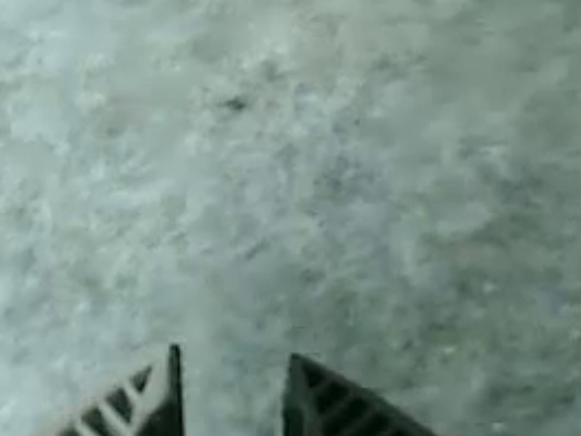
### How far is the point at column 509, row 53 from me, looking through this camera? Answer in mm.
154 millimetres

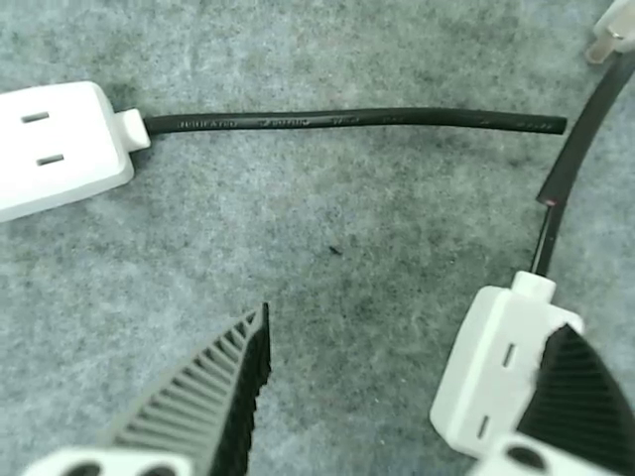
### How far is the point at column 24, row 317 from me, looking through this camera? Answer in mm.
139 millimetres

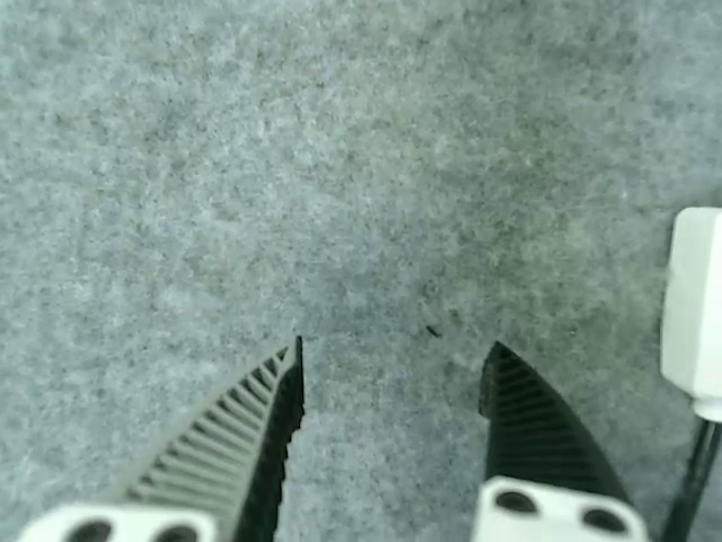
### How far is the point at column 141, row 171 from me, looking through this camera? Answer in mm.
145 millimetres

